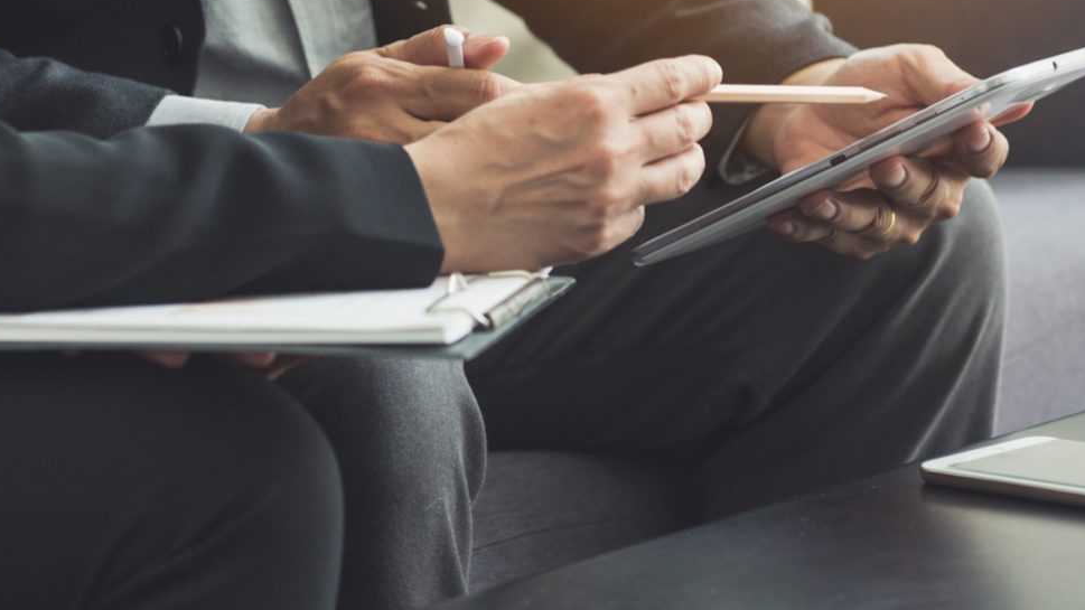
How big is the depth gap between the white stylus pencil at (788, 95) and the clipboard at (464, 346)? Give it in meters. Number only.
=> 0.213
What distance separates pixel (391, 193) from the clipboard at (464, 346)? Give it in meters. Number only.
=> 0.128
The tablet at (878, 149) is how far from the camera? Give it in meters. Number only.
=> 1.155
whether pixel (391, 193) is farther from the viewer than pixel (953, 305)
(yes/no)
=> no
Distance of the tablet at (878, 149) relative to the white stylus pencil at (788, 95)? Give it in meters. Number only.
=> 0.044
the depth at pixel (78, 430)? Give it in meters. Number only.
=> 0.998
